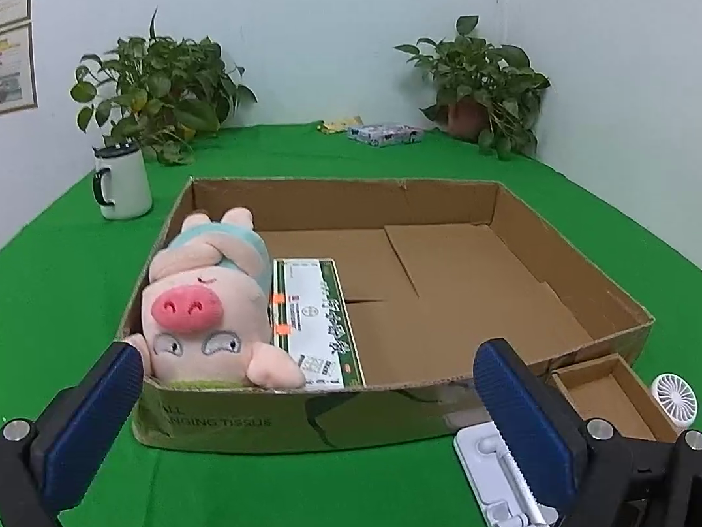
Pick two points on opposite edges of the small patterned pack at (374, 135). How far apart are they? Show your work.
Real size ≈ 21.6 cm
Opposite edges: (348, 135), (423, 135)
Size in the image = 423 - 348 = 75 px
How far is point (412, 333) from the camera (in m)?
0.381
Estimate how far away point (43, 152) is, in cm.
128.9
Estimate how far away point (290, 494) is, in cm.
23.4
